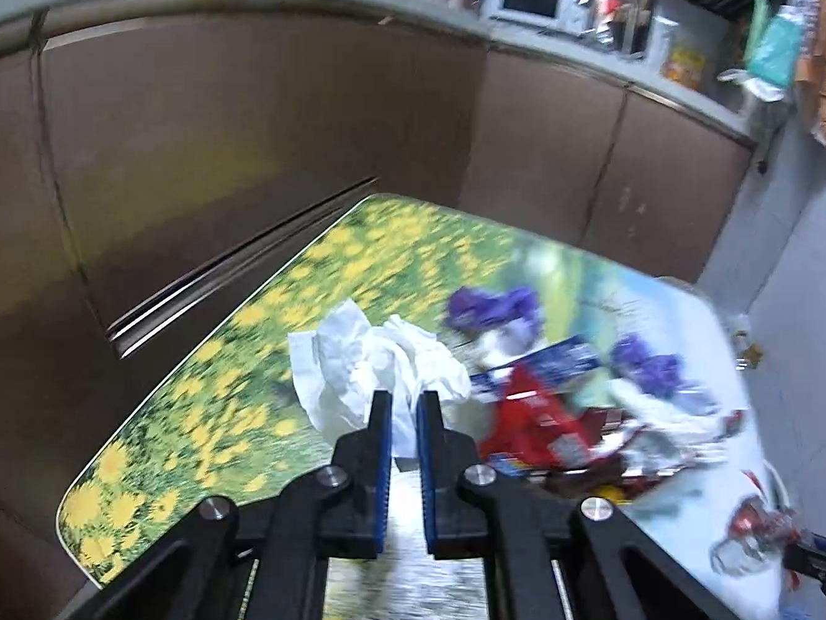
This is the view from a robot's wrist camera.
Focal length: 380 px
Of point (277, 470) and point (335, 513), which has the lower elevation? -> point (277, 470)
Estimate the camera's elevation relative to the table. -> 24.1 centimeters
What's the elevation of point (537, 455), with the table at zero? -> 4.9 centimeters
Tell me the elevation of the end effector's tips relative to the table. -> 13.2 centimeters
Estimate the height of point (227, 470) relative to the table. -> 0.0 centimeters
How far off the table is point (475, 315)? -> 2.3 centimeters
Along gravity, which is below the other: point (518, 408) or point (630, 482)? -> point (630, 482)
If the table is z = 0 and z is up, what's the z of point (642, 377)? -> 1.5 centimeters
